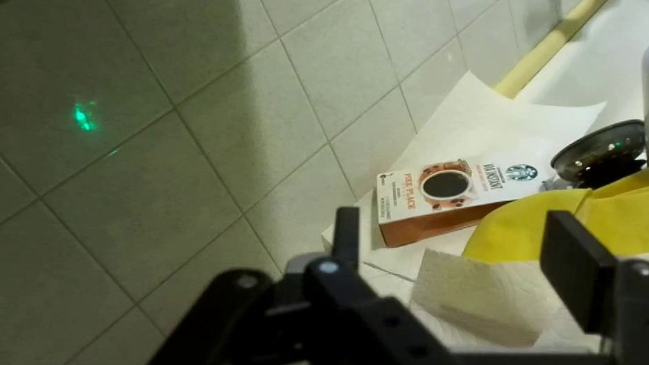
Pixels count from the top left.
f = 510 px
> Along the viewing direction, how far away is the point at <377, 184> (cm)?
Approx. 50.7 cm.
> How far off is the point at <15, 28> from whoever took this picture (cm)?
Approx. 31.7 cm.
> From the camera's point of view, is the point at <262, 89> or the point at <426, 51> farther away?
The point at <426, 51>.
> How far away does the point at <113, 290> sit from the point where this was shot (cm)?
Approx. 38.4 cm.
